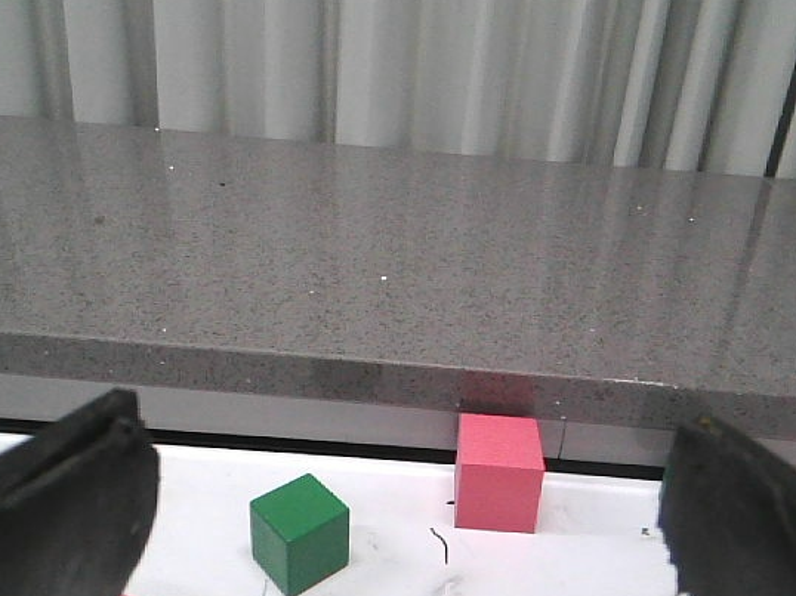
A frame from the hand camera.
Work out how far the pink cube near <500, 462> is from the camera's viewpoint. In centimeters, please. 51.2
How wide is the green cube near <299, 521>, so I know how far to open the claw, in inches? 2.8
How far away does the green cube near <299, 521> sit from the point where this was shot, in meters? 0.464
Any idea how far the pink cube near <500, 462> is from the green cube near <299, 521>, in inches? 5.7
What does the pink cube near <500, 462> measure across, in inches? 2.4
